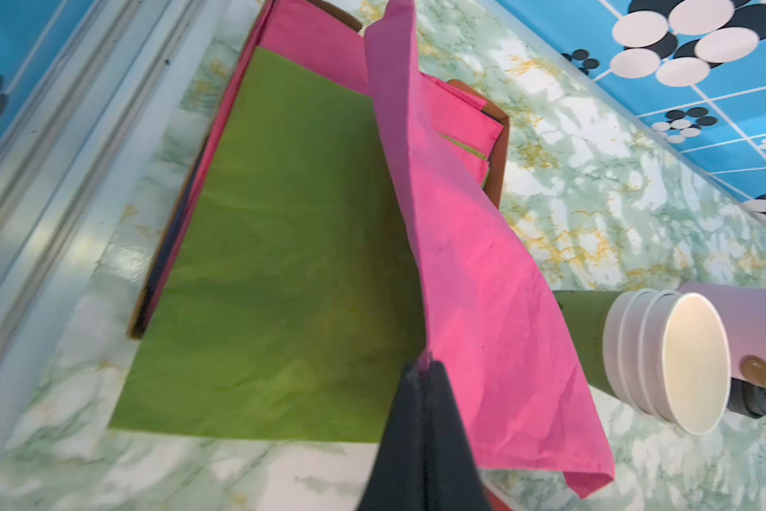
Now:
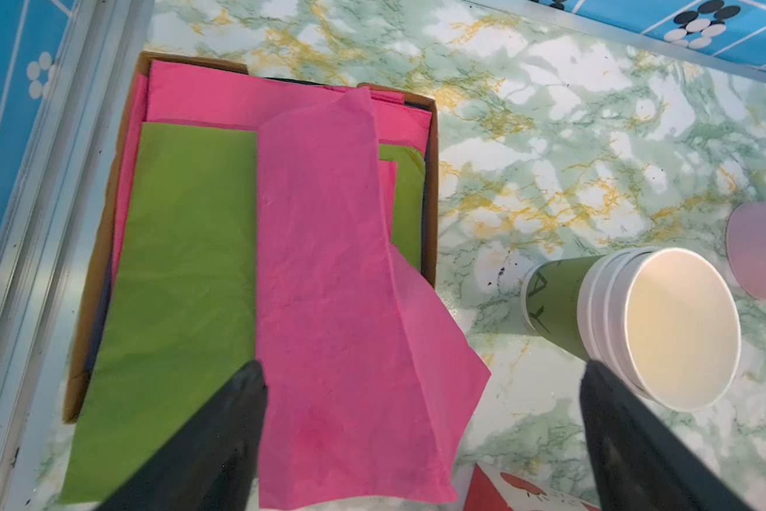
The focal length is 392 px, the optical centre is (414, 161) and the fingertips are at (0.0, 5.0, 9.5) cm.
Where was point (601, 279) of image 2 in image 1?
[634, 309]
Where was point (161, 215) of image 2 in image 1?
[254, 145]
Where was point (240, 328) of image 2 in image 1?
[317, 280]
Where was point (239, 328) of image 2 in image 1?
[317, 280]
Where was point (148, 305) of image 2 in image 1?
[228, 233]
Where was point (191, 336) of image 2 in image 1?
[269, 276]
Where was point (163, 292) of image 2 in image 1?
[245, 223]
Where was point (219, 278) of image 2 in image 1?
[303, 224]
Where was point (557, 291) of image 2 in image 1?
[576, 315]
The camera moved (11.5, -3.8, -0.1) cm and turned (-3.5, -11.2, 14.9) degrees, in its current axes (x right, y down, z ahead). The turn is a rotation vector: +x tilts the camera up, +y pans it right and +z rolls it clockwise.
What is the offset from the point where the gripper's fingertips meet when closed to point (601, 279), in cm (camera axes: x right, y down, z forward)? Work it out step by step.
Match in image 1: (634, 309)
Lens distortion: small
Without the rotation = (634, 309) rotated by (3.5, 11.2, -14.9) degrees = (777, 223)
Shift in x = 777 - 601 = 176 px
Pixels from centre = 777 - 414 = 363 px
Depth = (focal length × move right - pixels from centre × move ahead) / shift = (392 × 11.5 - 363 × (-0.1)) / 176 = (4508 - (-36.3)) / 176 = 4544.3 / 176 = 25.8 cm
Right of the camera ≈ 12.3 cm
Down from the camera ≈ 7.4 cm
Offset = (right, down, depth) - fingertips = (12.3, 7.4, 25.8) - (0.0, 5.0, 9.5) = (12.3, 2.4, 16.3) cm
Between the fingers? no
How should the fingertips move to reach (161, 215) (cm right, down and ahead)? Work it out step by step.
Match in image 1: (254, 145)
Lens distortion: small
Without the rotation = (254, 145) rotated by (3.5, 11.2, -14.9) degrees = (335, 153)
Shift in x = 335 - 161 = 174 px
Pixels from centre = 335 - 414 = -79 px
Depth = (focal length × move right - pixels from centre × move ahead) / shift = (392 × 11.5 - (-79) × (-0.1)) / 174 = (4508 - 7.9) / 174 = 4500.1 / 174 = 25.9 cm
Right of the camera ≈ -16.9 cm
Down from the camera ≈ 3.4 cm
Offset = (right, down, depth) - fingertips = (-16.9, 3.4, 25.9) - (0.0, 5.0, 9.5) = (-16.9, -1.6, 16.4) cm
Between the fingers? no
